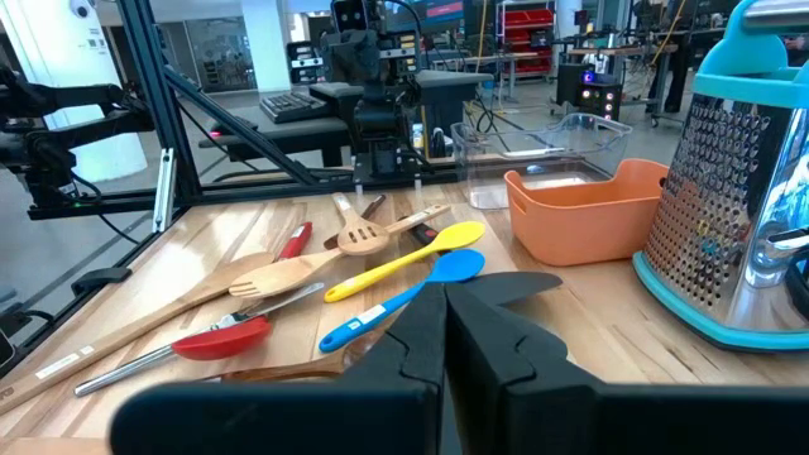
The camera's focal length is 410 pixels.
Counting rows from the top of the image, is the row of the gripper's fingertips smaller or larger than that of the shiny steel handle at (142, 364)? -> Smaller.
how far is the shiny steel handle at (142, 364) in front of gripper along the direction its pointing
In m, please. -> 0.195 m.
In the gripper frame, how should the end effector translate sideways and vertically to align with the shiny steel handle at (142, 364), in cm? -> Left 24.0 cm / down 18.0 cm.
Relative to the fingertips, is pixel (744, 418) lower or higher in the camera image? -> Lower.
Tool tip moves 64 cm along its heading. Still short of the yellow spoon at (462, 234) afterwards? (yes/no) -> No.
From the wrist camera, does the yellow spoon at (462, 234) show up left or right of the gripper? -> Right.
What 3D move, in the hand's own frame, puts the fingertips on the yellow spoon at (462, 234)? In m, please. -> Right 0.056 m / down 0.120 m / forward 0.355 m.
